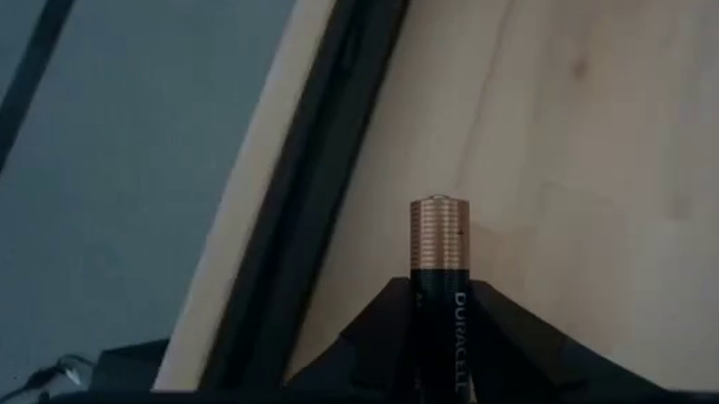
1. Guess how far the black frame rail @ (312, 206) is from the lens. [cm] No need to be exact. Format: JSON
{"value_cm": 14}
2. Say the depth of point (427, 244). [cm] No need to be exact. Format: JSON
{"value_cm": 10}
3. Give me the range from the camera to the copper-topped battery @ (436, 235). [cm] No need to be exact. Format: JSON
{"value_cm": 10}
4. Depth reading at point (523, 304) (cm)? No need to be exact. Format: JSON
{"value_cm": 13}
5. Depth of point (545, 225) from the viewer (cm)? No need to be exact. Format: JSON
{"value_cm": 14}
